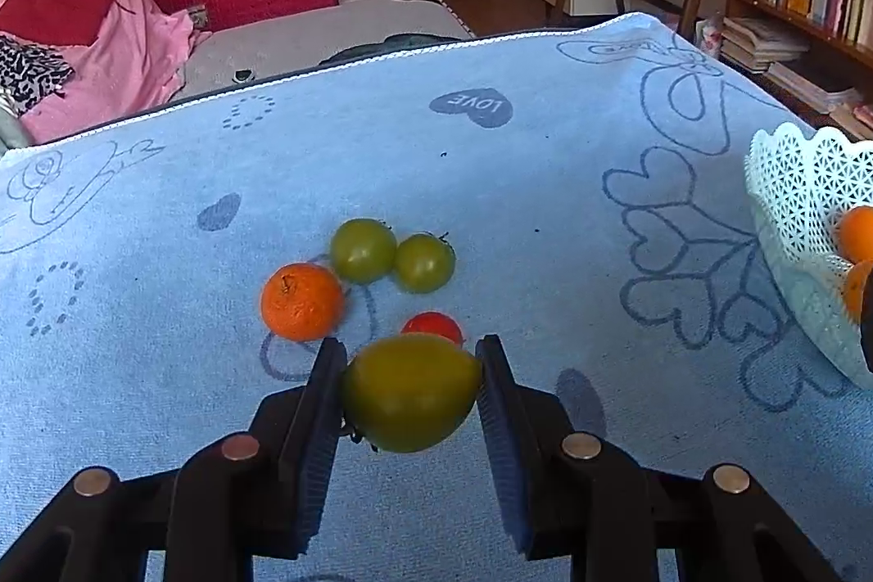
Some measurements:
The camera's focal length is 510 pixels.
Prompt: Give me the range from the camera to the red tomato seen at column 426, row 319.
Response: It's roughly 21.6 centimetres from the lens.

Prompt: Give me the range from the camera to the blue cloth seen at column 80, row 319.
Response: It's roughly 25.3 centimetres from the lens.

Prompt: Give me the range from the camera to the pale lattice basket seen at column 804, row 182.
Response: It's roughly 23.8 centimetres from the lens.

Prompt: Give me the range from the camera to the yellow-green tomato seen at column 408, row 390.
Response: It's roughly 10.2 centimetres from the lens.

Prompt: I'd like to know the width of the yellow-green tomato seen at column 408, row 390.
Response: Somewhere near 2.8 centimetres.

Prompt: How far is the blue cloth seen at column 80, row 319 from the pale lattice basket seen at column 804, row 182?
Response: That's roughly 44.7 centimetres.

